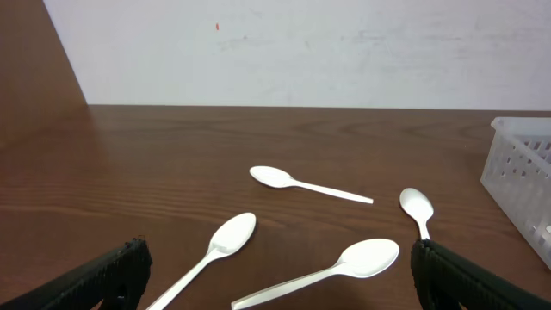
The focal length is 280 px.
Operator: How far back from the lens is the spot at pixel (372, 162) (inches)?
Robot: Close to 16.8 inches.
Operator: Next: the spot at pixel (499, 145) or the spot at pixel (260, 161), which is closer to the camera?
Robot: The spot at pixel (499, 145), I think.
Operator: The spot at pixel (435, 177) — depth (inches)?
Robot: Roughly 15.3 inches from the viewpoint.
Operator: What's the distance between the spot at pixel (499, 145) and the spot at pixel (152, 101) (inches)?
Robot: Best guess: 25.4 inches.
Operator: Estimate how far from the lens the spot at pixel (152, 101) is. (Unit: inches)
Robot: Its depth is about 25.4 inches.
